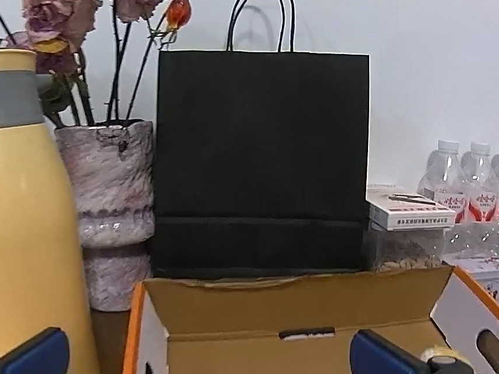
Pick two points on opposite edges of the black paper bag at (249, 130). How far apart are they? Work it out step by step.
Physical size ≈ 24.7 cm
Opposite edges: (156, 128), (367, 133)
Apparent size = √((367 − 156)² + (133 − 128)²) = 211 px
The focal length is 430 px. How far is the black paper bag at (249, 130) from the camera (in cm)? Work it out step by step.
Depth = focal length × physical size ÷ apparent size = 430 × 24.7 ÷ 211 = 50.3 cm
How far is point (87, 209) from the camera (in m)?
0.496
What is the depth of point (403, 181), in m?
0.610
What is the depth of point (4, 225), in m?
0.298
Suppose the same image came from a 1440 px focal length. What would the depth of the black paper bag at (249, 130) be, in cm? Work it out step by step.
Depth = focal length × physical size ÷ apparent size = 1440 × 24.7 ÷ 211 = 168.6 cm
